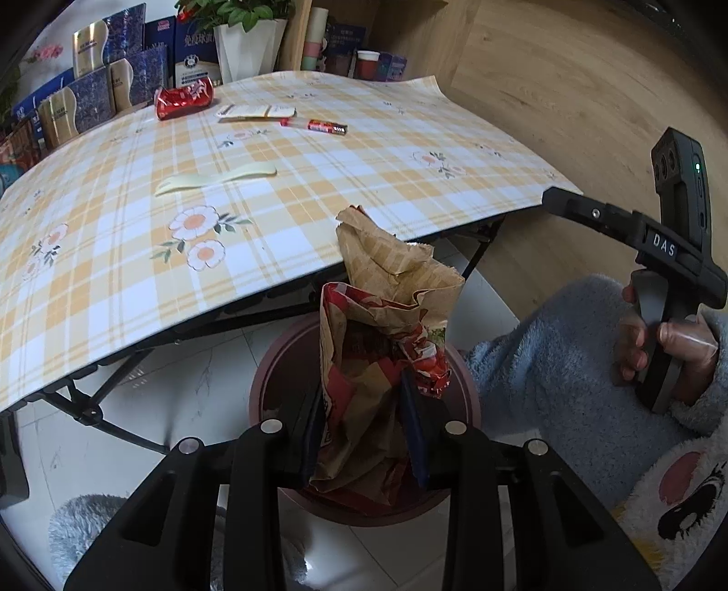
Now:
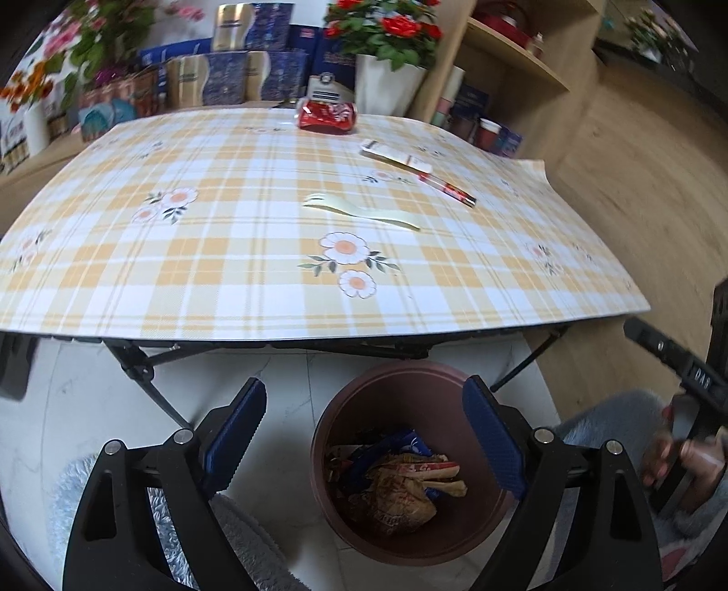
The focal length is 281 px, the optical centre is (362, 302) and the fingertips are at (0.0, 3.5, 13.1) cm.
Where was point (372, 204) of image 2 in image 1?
[225, 168]
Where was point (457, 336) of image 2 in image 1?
[326, 273]
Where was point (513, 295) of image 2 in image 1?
[396, 210]
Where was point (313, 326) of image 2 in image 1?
[165, 314]
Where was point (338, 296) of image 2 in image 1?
[187, 274]
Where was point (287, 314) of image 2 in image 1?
[143, 312]
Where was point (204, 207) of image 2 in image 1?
[73, 237]
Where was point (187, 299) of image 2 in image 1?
[67, 332]
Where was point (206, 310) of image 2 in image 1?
[81, 336]
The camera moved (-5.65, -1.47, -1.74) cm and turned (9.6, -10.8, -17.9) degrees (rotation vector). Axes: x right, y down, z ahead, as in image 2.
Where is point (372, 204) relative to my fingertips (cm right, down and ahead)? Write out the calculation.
In image 1: (225, 168)
Lens distortion: too large to triangulate
Estimated depth ≈ 27.5 cm
Right of the camera ≈ 1.1 cm
Down from the camera ≈ -10.0 cm
Offset = (right, down, depth) - fingertips = (1.1, -10.0, 27.5) - (0.0, 3.5, 13.1) = (1.1, -13.5, 14.4) cm
Would the fingertips close on that exact spot? no
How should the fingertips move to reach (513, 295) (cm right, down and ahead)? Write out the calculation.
In image 1: (396, 210)
Lens distortion: too large to triangulate
Estimated depth ≈ 24.0 cm
Right of the camera ≈ 14.4 cm
Down from the camera ≈ -0.6 cm
Offset = (right, down, depth) - fingertips = (14.4, -0.6, 24.0) - (0.0, 3.5, 13.1) = (14.4, -4.1, 10.9) cm
Would the fingertips close on that exact spot? no
